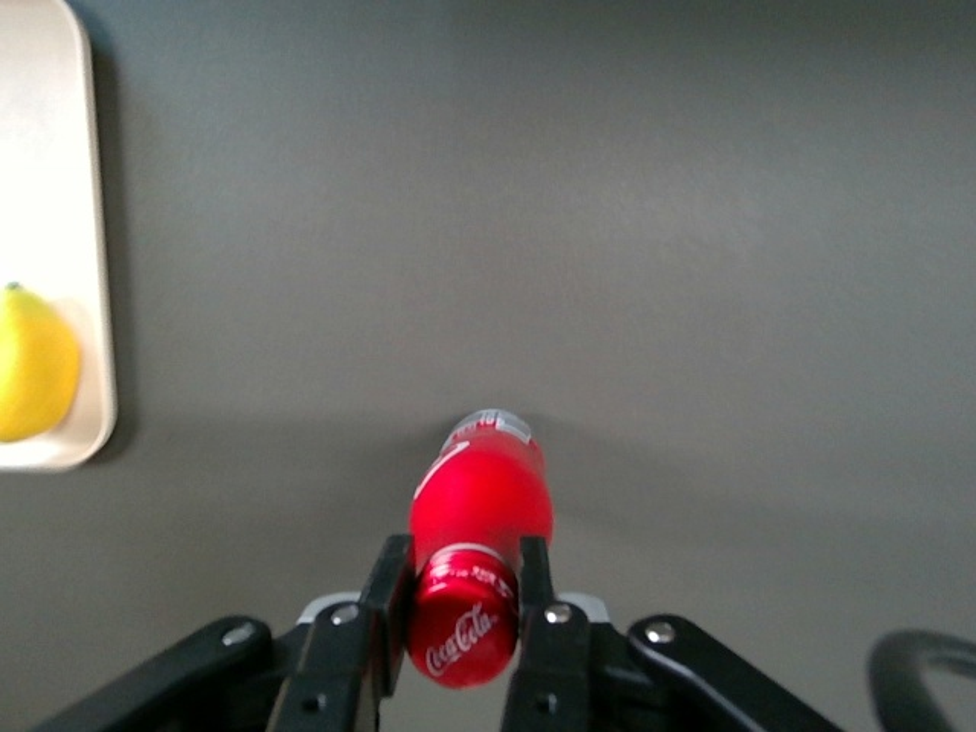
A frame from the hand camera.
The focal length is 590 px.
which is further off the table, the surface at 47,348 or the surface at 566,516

It's the surface at 47,348.

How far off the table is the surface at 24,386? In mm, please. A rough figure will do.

It's 40 mm up.

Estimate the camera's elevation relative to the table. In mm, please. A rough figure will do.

It's 331 mm up.

